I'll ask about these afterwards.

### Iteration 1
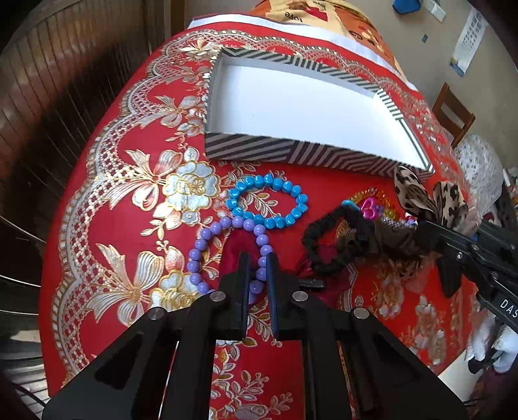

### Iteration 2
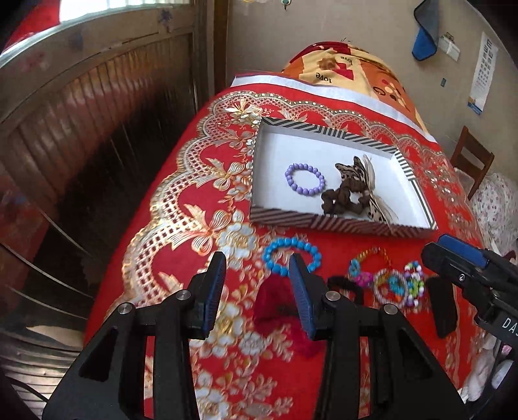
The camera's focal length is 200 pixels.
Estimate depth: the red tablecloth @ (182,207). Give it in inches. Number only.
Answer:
10.6
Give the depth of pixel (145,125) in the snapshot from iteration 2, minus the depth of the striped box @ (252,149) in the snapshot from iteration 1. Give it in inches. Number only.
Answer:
8.8
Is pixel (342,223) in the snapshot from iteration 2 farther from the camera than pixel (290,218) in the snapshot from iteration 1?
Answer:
yes
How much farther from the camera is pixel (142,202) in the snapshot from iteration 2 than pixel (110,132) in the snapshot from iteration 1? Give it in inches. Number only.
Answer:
3.4
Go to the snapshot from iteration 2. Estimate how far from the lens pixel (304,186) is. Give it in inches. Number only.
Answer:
12.2
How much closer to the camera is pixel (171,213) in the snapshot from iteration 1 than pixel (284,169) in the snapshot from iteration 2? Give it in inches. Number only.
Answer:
6.6
